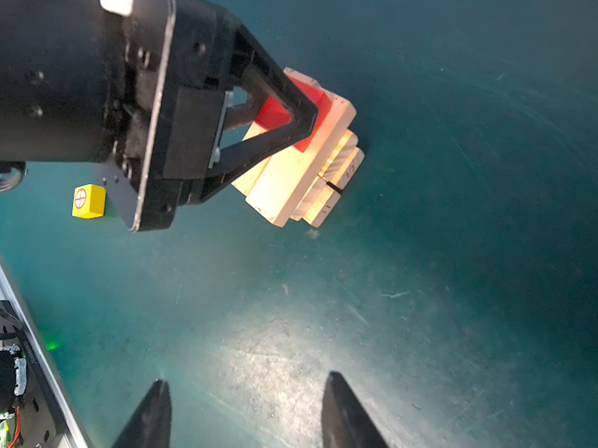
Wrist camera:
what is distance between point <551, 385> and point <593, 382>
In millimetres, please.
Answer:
14 millimetres
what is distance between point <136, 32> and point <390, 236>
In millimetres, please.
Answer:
169 millimetres
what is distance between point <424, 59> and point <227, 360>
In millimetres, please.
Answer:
224 millimetres
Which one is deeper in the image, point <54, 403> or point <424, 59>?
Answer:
point <54, 403>
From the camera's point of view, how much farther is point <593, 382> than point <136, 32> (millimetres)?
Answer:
92 millimetres
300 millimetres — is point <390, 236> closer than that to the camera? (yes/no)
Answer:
yes
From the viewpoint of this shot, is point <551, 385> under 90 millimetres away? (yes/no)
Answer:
no
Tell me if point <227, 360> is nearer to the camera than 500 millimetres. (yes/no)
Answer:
yes
